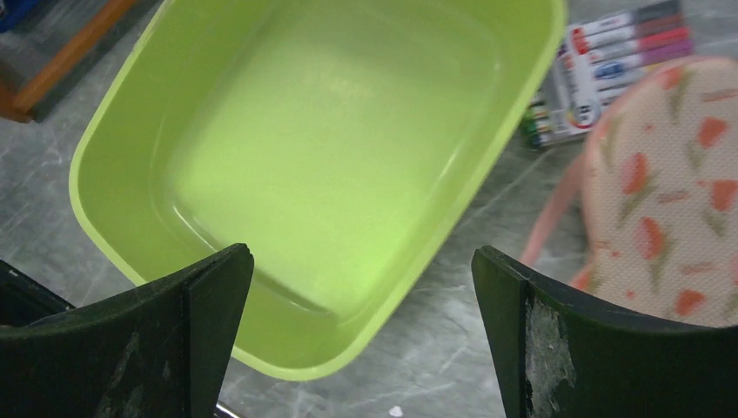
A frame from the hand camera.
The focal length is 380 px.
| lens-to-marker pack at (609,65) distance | 311 mm. |
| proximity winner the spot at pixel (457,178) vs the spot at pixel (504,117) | The spot at pixel (504,117). |
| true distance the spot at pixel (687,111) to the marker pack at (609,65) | 73 mm. |
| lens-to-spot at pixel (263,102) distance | 363 mm. |
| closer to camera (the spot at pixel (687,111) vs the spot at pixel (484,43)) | The spot at pixel (687,111). |
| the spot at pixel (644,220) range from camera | 269 mm. |
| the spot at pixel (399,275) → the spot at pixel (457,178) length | 95 mm. |
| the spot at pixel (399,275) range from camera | 307 mm. |
